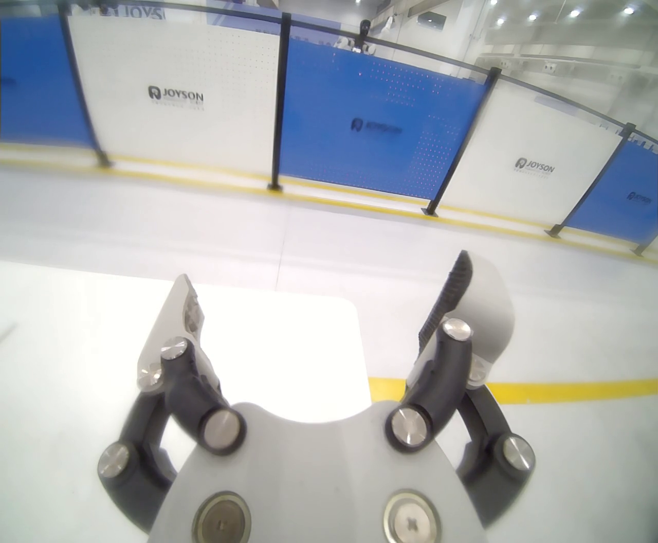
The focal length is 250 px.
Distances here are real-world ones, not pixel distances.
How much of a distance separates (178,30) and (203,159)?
0.851 meters

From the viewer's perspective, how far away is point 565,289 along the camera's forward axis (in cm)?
173.5

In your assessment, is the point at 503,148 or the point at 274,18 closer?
the point at 274,18

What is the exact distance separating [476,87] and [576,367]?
192.0cm

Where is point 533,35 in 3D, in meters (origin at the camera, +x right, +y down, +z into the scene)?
(1.681, -1.806, 1.720)

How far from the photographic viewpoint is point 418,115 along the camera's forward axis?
5.956 feet

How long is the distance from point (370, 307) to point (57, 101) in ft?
9.223

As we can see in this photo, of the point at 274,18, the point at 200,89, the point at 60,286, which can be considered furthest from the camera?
the point at 200,89

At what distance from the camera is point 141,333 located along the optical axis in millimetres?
383

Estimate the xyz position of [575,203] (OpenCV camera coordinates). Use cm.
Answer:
(252.2, -59.8, 227.7)

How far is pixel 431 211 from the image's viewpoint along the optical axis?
2285 mm

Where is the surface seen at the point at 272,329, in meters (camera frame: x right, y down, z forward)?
(-0.086, 0.115, 0.430)

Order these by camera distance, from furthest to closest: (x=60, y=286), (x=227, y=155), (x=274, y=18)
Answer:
1. (x=227, y=155)
2. (x=274, y=18)
3. (x=60, y=286)

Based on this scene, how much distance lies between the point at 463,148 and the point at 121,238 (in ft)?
8.307

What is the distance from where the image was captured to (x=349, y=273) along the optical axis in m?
1.481

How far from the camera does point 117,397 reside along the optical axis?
0.314m

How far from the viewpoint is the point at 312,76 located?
165.4 cm

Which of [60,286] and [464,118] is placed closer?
[60,286]

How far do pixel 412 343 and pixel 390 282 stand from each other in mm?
402

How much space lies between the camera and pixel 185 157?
2.030 meters

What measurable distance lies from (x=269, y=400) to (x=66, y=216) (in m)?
2.029

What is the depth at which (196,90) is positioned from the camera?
171.1 centimetres

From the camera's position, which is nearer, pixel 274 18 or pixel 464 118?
pixel 274 18
